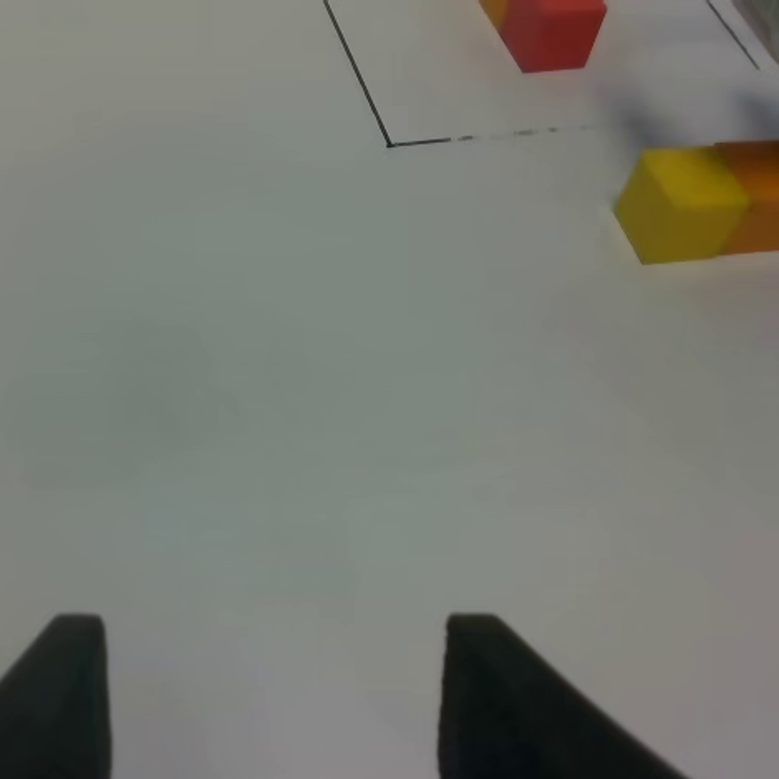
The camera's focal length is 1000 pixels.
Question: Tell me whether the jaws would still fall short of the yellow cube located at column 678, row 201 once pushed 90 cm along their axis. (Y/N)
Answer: N.

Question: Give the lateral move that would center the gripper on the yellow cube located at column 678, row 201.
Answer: Right 19.6 cm.

